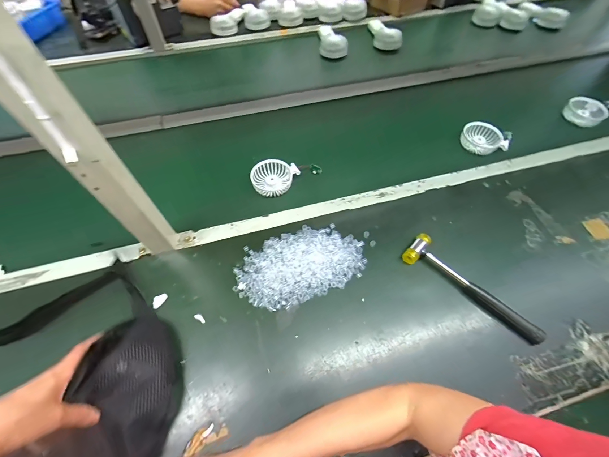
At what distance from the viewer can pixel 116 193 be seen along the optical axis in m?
0.378

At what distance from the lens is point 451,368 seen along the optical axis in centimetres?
46.7

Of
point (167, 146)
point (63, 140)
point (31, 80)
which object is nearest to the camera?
point (31, 80)

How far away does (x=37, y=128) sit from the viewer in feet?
0.933

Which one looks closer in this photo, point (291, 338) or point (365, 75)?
point (291, 338)

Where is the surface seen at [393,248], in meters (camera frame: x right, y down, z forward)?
(0.172, 0.039, 0.542)

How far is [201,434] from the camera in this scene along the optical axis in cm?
38.3

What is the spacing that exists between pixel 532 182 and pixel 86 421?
1.020 meters

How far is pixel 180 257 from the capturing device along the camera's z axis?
514 mm

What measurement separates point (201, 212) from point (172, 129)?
271 mm

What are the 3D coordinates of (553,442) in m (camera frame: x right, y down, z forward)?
(0.191, 0.164, 0.215)

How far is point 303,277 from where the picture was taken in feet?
1.570

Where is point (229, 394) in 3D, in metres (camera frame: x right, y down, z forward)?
(-0.109, 0.241, 0.406)

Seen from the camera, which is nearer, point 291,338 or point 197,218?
point 291,338

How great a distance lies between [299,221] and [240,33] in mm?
817

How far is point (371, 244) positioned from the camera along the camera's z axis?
1.729 ft

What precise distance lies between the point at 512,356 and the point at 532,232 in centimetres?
25.3

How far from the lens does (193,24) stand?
1047mm

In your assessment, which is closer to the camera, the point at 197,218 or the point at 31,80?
the point at 31,80

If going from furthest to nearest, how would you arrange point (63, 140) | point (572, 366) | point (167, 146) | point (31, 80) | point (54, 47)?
point (54, 47) → point (167, 146) → point (572, 366) → point (63, 140) → point (31, 80)

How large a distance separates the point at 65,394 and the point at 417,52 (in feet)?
5.078

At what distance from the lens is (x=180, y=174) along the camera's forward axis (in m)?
0.857

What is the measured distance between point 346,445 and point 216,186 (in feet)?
2.653
